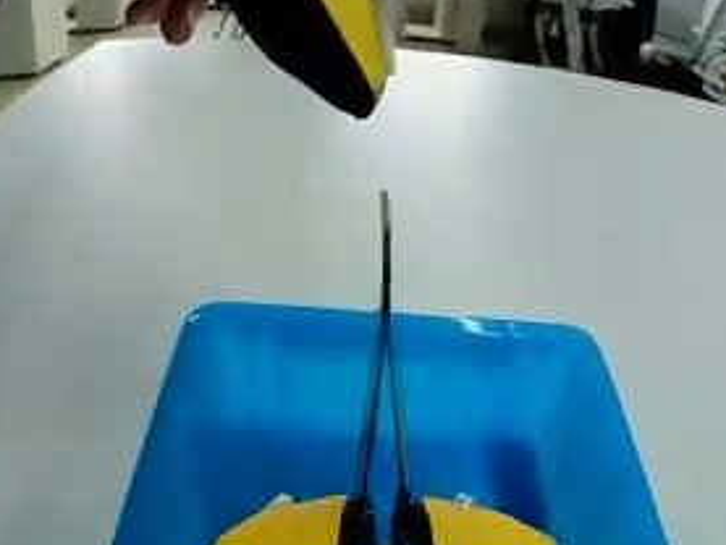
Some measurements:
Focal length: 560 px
Given the blue container at (x=231, y=399) and the surface at (x=226, y=218), return the one closer to the camera. Return JSON.
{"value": "blue container at (x=231, y=399)"}

Tell which is farther away: the surface at (x=475, y=244) or the surface at (x=1, y=360). Return JSON.
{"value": "surface at (x=475, y=244)"}

closer to camera: the surface at (x=87, y=315) or the surface at (x=53, y=19)? Return JSON.
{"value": "surface at (x=87, y=315)"}

Range to the surface at (x=98, y=496)? In centimetres, please. No need to be exact. Return JSON.
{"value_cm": 16}

Please compute the straight-line distance between the surface at (x=98, y=496) and the surface at (x=1, y=360). In centimetres, please. No need to be exact. Return JSON.
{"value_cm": 8}

Report the depth value at the surface at (x=714, y=483). In centimetres, please. No need to be exact. Return JSON.
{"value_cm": 17}

